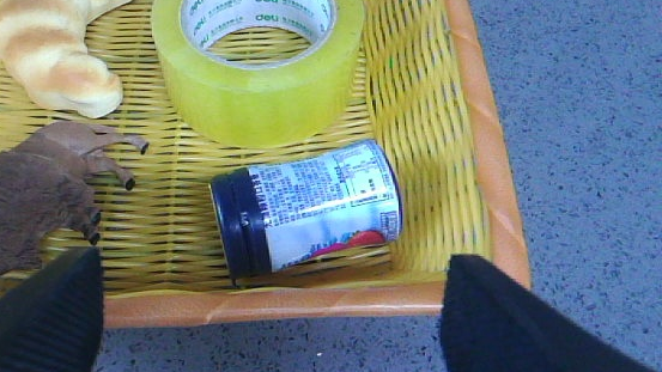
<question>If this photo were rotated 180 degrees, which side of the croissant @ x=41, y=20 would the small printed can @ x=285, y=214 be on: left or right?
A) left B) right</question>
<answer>A</answer>
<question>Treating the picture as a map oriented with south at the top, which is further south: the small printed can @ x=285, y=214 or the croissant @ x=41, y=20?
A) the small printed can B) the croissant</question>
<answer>B</answer>
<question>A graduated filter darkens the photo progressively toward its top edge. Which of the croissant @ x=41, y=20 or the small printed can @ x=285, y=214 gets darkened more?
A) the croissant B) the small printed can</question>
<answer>A</answer>
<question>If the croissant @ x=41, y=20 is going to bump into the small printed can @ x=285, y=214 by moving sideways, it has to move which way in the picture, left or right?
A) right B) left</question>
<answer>A</answer>
